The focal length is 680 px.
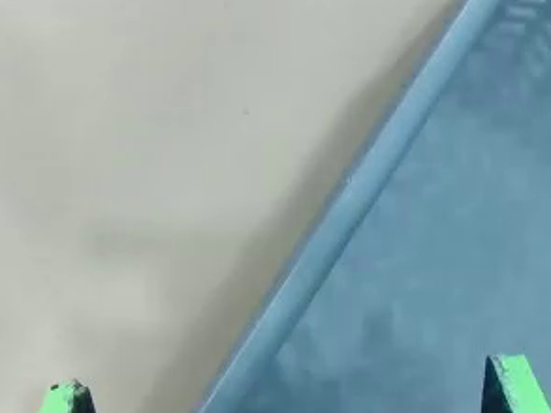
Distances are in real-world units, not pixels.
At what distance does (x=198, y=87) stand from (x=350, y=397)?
5.12 inches

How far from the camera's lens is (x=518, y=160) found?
10.42 inches

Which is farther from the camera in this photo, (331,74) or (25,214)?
(331,74)

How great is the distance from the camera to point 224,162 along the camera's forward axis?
0.836ft

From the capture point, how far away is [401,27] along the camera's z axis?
0.271m

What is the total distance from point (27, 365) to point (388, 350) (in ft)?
0.442

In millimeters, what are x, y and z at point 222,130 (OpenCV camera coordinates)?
(-20, -29, 256)

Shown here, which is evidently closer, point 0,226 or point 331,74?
point 0,226

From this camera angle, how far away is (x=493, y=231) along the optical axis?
10.23 inches

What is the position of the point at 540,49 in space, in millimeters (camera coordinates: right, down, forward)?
(113, -68, 272)

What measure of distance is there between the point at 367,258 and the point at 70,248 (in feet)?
0.362

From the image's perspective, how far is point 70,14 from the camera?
25.4cm

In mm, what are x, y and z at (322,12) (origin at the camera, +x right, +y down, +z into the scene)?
(18, -78, 267)

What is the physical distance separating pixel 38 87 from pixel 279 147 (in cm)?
9.6

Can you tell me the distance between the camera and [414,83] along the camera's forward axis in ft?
0.445

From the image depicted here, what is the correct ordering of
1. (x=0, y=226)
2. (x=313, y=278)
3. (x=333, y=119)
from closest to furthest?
1. (x=313, y=278)
2. (x=0, y=226)
3. (x=333, y=119)

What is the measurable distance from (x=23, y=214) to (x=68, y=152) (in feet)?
0.094

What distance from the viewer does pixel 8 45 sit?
9.82 inches

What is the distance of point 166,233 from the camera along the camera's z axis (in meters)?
0.249

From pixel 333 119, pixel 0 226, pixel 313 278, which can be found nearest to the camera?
pixel 313 278

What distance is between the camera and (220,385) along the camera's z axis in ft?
0.405

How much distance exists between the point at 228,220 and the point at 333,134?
0.172ft

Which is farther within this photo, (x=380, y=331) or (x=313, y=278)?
(x=380, y=331)
